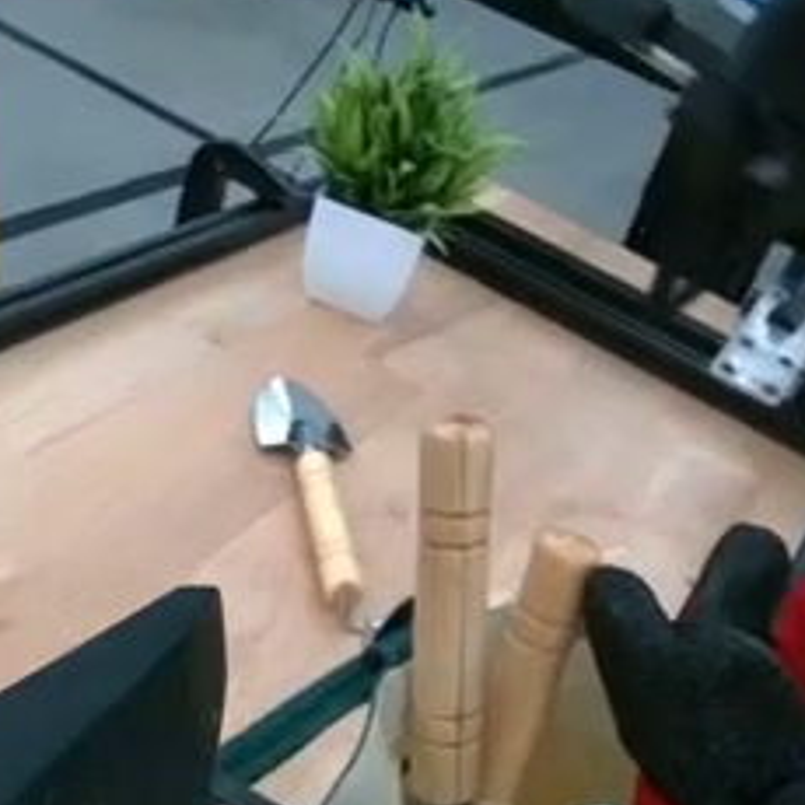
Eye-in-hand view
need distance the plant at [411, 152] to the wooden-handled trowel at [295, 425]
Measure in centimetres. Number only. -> 17
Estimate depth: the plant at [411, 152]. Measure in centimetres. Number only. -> 62
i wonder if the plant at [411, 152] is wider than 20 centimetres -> nope
